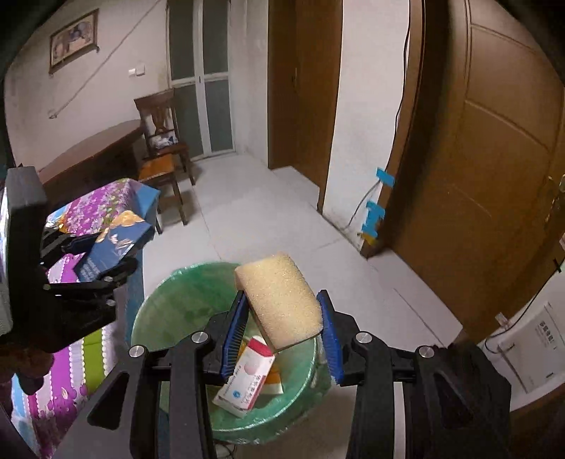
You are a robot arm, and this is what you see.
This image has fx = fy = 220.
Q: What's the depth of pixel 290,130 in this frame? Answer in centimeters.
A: 192.8 cm.
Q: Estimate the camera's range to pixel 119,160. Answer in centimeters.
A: 142.3 cm.
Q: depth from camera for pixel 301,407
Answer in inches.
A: 7.6 in.
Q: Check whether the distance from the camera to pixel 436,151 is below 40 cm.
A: No.
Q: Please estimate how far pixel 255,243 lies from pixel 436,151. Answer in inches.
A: 47.3 in.
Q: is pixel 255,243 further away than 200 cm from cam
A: No.
